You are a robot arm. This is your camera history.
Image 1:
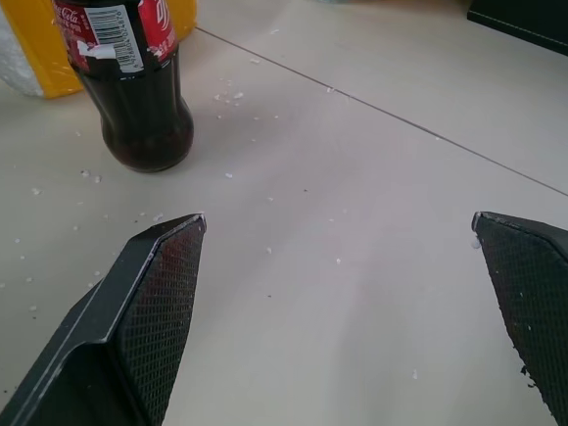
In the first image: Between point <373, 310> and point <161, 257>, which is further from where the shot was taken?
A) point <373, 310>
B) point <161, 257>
A
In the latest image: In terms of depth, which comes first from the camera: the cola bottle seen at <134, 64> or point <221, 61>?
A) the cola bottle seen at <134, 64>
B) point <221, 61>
A
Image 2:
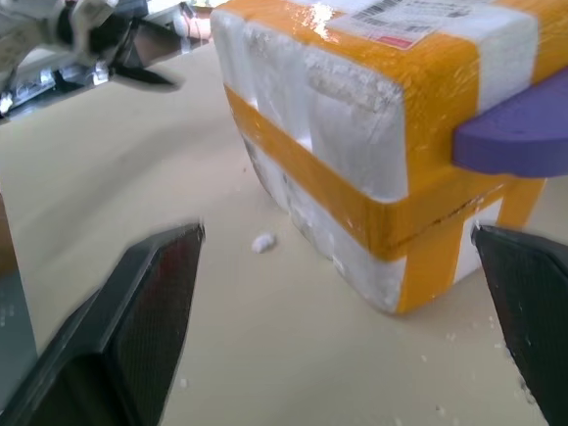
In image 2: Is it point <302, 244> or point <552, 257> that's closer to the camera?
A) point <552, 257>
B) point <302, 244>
A
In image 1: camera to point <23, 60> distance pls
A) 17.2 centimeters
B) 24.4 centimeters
B
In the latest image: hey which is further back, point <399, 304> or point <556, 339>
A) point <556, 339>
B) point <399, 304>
B
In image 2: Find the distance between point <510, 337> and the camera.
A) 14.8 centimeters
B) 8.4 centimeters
B
